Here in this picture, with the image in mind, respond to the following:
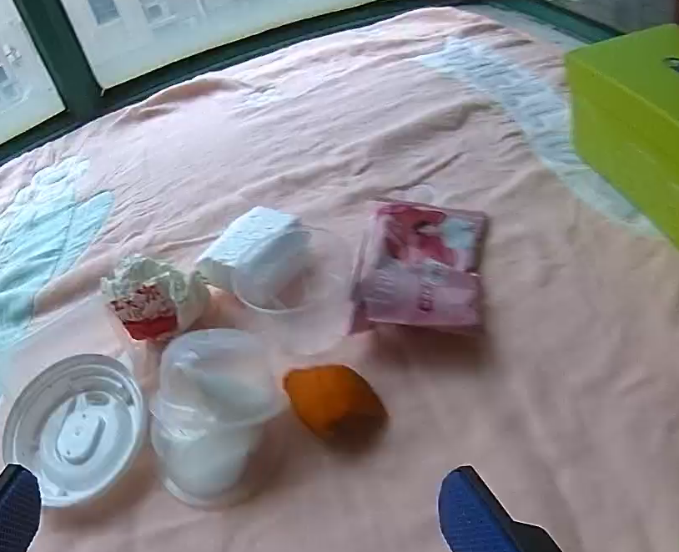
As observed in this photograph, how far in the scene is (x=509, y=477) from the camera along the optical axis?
21.3 centimetres

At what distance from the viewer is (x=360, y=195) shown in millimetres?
382

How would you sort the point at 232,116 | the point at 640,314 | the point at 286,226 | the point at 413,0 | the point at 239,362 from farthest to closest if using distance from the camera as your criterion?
the point at 413,0 → the point at 232,116 → the point at 286,226 → the point at 640,314 → the point at 239,362

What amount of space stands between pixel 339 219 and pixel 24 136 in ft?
1.767

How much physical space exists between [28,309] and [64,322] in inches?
1.85

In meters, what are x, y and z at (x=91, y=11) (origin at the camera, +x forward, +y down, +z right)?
(0.574, -0.372, -0.314)

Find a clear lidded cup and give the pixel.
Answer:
[211,423]

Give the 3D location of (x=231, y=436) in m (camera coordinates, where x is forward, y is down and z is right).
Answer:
(0.221, 0.072, -0.048)

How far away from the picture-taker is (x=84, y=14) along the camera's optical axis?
0.572 meters

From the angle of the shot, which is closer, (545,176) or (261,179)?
(545,176)

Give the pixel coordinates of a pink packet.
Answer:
(419, 273)

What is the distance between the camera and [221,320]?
31.3 cm

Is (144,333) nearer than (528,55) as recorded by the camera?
Yes

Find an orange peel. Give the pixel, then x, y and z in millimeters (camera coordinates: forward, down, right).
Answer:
(332, 398), at (235, 57, -3)

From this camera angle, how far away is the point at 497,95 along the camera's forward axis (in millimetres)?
478

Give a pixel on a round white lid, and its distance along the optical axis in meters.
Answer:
[77,427], 0.255 meters

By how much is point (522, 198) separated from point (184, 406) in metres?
0.268

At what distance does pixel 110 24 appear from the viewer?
59.9 centimetres

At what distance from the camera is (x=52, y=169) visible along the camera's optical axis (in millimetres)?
541

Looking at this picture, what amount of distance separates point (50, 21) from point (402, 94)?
453mm

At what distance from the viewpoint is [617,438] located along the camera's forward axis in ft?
0.706
